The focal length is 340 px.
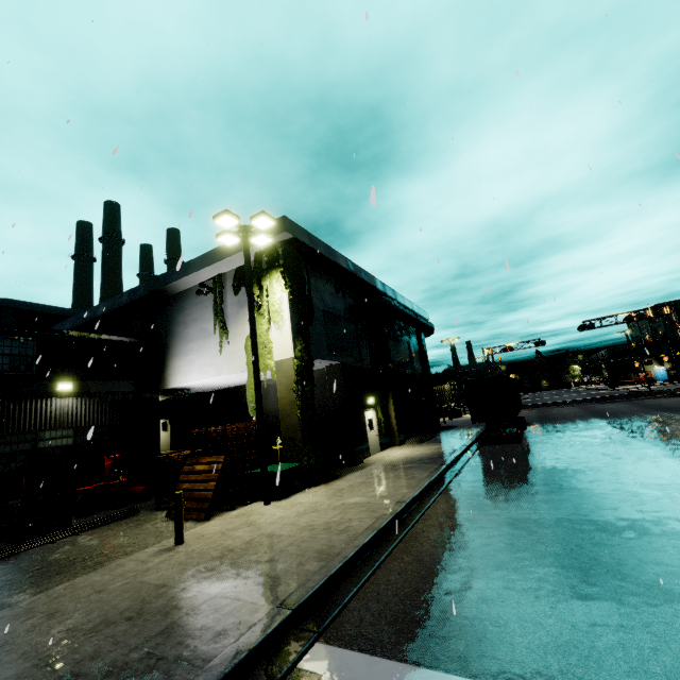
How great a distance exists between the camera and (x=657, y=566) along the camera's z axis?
16.9ft

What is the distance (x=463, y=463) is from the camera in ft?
46.8

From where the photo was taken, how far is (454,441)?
65.8 feet

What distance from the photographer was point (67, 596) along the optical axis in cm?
620

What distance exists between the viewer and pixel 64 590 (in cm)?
649

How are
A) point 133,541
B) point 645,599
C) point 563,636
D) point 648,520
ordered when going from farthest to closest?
point 133,541 → point 648,520 → point 645,599 → point 563,636

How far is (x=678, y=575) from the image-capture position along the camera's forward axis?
4875mm

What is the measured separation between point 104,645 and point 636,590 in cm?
727

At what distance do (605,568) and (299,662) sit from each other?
188 inches

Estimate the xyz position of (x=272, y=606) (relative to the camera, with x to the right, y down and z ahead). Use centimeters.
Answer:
(-99, 390, 498)

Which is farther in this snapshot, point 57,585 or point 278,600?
point 57,585

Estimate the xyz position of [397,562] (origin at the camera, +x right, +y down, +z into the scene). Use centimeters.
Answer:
(109, 419, 640)

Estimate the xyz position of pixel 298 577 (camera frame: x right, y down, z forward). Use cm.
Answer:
(-71, 402, 576)

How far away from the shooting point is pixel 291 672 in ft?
13.1

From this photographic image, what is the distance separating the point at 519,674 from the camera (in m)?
3.56

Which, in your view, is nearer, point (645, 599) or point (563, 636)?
point (563, 636)

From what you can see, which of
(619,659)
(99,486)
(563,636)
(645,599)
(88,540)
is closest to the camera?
(619,659)

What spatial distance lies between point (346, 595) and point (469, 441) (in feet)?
50.9

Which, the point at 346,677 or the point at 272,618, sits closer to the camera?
the point at 346,677

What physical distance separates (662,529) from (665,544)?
0.71m

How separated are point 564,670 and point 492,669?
71 centimetres

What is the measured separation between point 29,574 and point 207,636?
6.81 metres

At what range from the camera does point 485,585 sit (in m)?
5.25
